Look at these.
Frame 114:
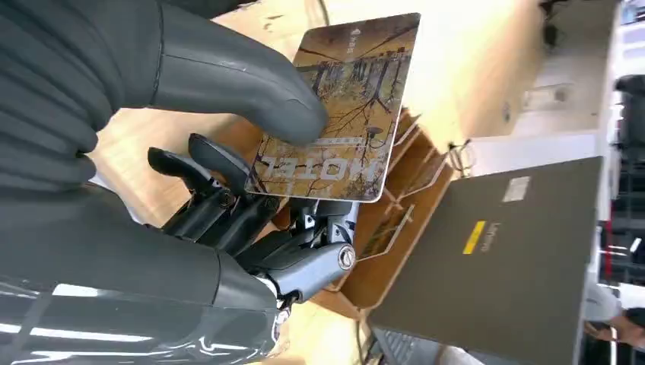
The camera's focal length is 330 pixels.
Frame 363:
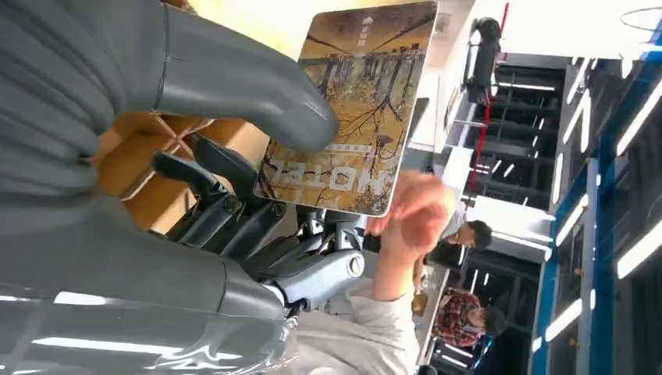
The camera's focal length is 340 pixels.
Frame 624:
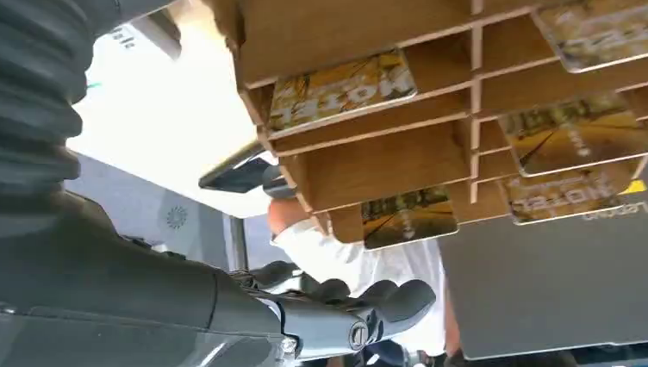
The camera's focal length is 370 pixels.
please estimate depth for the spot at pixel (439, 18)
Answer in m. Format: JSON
{"answer_m": 0.152}
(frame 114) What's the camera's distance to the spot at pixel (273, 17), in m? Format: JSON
{"answer_m": 0.356}
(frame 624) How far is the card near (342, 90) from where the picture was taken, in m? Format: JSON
{"answer_m": 0.143}
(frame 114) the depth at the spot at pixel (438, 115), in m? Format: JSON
{"answer_m": 0.628}
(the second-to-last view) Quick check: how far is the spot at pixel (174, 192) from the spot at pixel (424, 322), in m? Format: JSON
{"answer_m": 2.778}
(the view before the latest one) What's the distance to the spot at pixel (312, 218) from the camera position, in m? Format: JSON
{"answer_m": 0.133}
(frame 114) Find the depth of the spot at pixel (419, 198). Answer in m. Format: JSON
{"answer_m": 0.333}
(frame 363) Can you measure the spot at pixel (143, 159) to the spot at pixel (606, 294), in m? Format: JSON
{"answer_m": 4.335}
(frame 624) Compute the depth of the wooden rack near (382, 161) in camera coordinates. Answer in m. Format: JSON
{"answer_m": 0.244}
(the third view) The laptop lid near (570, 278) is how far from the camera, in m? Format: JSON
{"answer_m": 0.354}
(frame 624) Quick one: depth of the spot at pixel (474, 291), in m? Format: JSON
{"answer_m": 0.375}
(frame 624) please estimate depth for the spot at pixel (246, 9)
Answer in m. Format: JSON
{"answer_m": 0.180}
